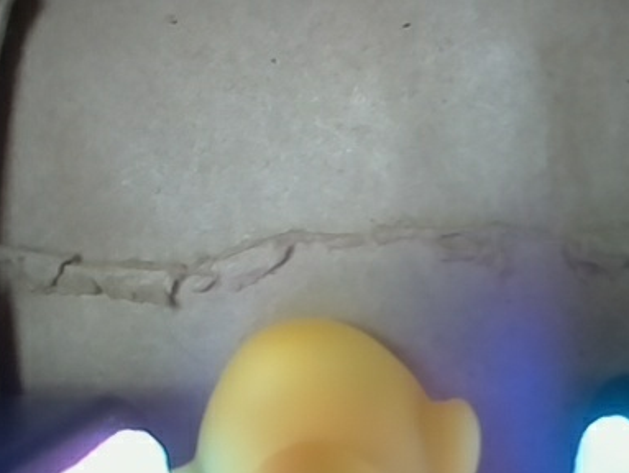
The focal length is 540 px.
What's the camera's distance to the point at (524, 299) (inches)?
2.6 in
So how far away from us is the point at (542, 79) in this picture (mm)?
66 mm
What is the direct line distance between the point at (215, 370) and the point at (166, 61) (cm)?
4.2 cm
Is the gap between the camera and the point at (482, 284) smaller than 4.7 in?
yes
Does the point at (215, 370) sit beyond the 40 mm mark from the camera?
yes
